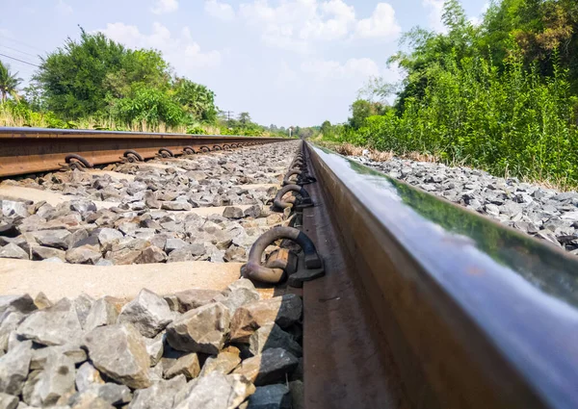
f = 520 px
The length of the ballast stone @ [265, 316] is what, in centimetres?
Maybe 8.3 cm.

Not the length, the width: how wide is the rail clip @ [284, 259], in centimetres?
Around 8.6 cm, I'd say.

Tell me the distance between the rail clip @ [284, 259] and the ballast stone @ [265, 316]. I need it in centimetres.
7.3 cm

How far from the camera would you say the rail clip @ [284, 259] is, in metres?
0.617 m or so.

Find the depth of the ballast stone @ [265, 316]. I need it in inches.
The camera is 22.8 in from the ballast stone @ [265, 316].

